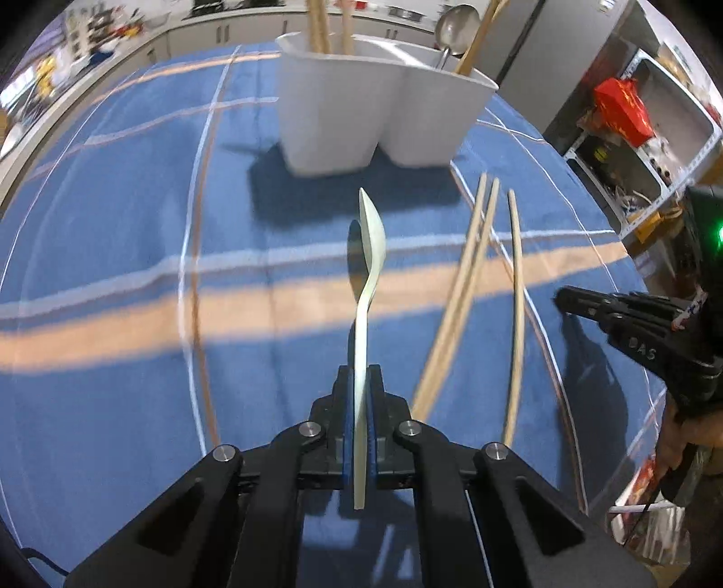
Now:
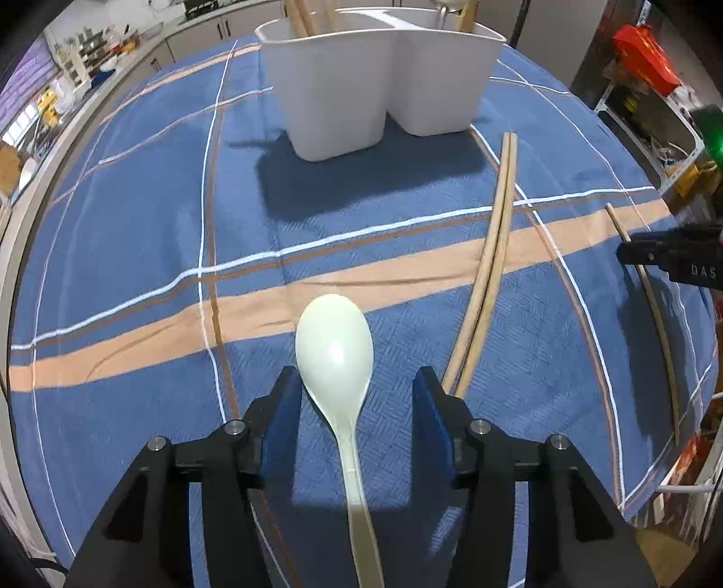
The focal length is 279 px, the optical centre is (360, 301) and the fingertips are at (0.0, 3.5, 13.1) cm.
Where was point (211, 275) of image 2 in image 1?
[192, 272]
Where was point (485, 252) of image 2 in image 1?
[458, 277]
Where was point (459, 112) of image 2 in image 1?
[442, 149]
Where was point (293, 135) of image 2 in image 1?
[288, 147]
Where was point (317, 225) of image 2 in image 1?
[304, 236]
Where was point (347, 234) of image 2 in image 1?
[332, 248]
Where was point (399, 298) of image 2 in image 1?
[376, 312]
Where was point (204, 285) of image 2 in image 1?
[184, 282]
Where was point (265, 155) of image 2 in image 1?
[257, 162]
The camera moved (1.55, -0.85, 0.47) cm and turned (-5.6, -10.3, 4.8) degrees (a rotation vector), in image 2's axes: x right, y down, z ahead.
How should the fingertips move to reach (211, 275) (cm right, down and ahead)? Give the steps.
In image 1: (192, 272)
Lens distortion: too large to triangulate
Estimated depth ≈ 14.2 cm
Right of the camera ≈ -8.5 cm
Down from the camera ≈ -1.5 cm
From the fingertips = (right, down, depth) - fingertips = (-8.5, -1.5, 14.2) - (0.0, 3.5, 13.1) = (-8.5, -5.0, 1.1) cm
Between the fingers? no
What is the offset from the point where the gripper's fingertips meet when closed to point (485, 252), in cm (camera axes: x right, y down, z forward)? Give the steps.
In image 1: (458, 277)
Lens distortion: too large to triangulate
Estimated depth ≈ 14.8 cm
Right of the camera ≈ 7.3 cm
Down from the camera ≈ -2.9 cm
From the fingertips = (right, down, depth) - fingertips = (7.3, -2.9, 14.8) - (0.0, 3.5, 13.1) = (7.3, -6.4, 1.7) cm
Between the fingers? no
